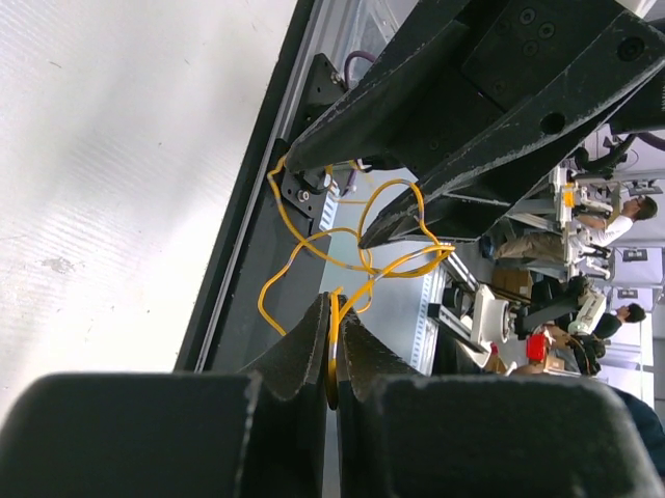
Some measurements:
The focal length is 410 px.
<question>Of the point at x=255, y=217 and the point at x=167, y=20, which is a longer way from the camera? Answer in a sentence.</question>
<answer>The point at x=255, y=217 is deeper.</answer>
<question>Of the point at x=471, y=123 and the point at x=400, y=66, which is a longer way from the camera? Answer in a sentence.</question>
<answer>The point at x=471, y=123 is deeper.</answer>
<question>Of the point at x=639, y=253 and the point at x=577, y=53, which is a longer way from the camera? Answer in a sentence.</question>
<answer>The point at x=639, y=253 is deeper.</answer>
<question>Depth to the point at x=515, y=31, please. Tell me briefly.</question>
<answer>17.2 cm.</answer>
